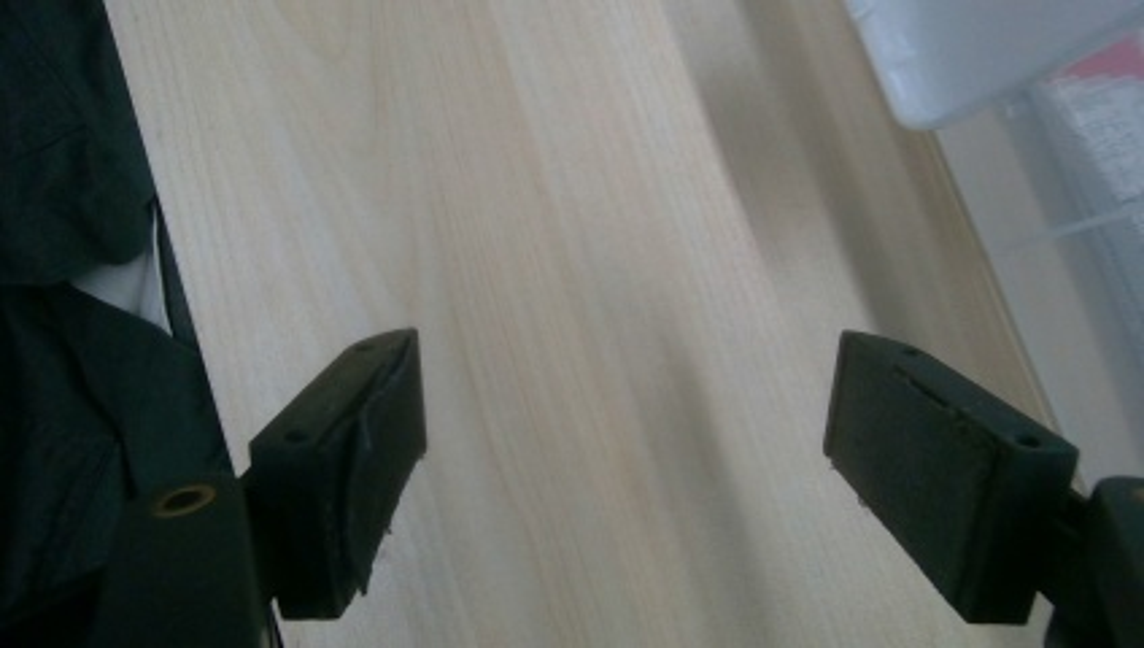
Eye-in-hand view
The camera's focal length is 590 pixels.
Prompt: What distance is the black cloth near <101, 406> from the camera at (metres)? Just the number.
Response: 0.248

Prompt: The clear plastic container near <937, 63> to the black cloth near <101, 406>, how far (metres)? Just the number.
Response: 0.313

